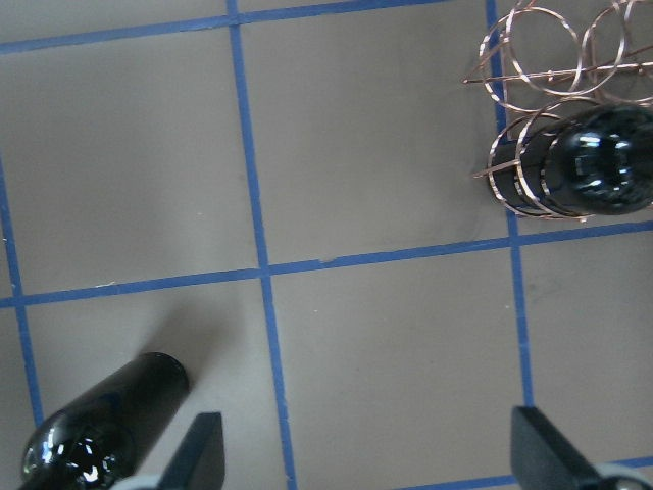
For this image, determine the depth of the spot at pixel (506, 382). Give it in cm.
Approximately 46.9 cm
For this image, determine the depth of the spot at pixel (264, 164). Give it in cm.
Approximately 45.2 cm
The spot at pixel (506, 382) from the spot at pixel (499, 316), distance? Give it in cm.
Approximately 6.6 cm
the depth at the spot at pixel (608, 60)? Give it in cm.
Approximately 44.7 cm
